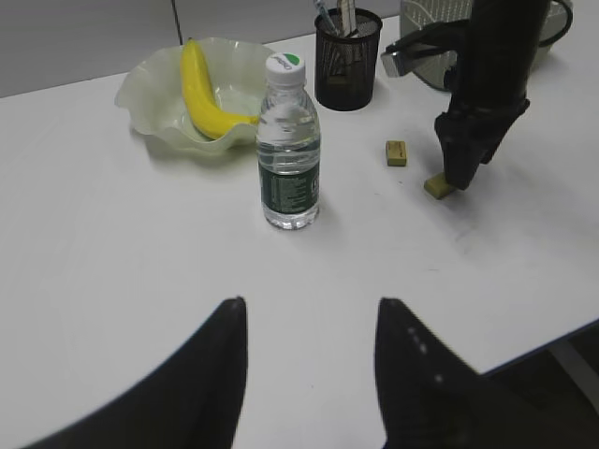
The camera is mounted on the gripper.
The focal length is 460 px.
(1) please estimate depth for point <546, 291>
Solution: 407 millimeters
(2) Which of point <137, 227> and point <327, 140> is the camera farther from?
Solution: Point <327, 140>
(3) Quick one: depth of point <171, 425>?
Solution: 66 millimeters
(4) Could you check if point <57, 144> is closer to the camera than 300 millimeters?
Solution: No
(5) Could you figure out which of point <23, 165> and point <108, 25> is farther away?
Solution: Point <108, 25>
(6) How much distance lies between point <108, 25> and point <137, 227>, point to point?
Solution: 320 millimeters
